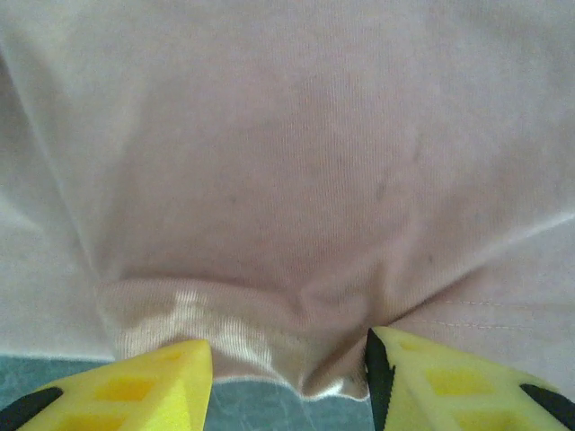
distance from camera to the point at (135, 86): 10 centimeters.
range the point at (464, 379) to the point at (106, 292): 9 centimeters.
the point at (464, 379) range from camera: 7 centimeters.
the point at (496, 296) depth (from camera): 10 centimeters.
